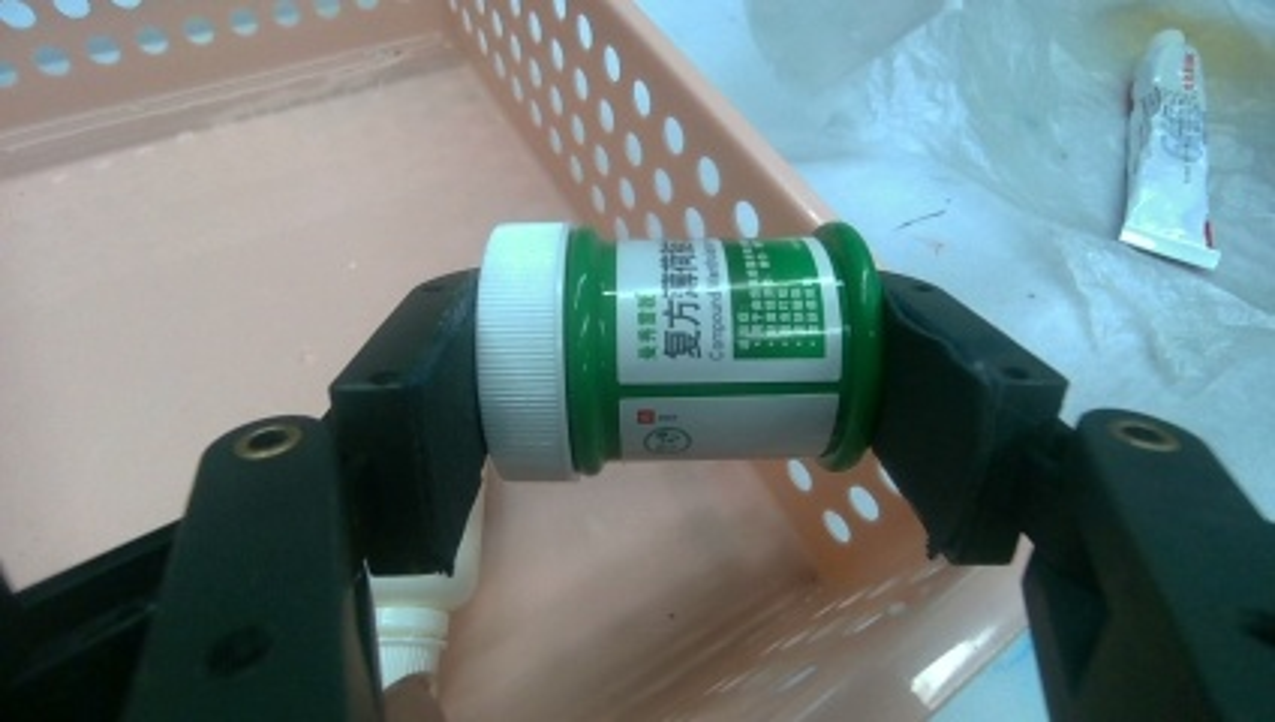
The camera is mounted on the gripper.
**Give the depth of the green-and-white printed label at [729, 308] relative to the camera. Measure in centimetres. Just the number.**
8.6

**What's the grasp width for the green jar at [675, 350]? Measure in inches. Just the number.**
1.2

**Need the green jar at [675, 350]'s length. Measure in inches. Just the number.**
2.0

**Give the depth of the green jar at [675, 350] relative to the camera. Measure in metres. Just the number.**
0.084

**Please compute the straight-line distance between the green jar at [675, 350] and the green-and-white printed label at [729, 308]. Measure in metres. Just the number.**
0.009

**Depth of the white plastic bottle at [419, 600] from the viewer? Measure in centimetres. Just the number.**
13.7

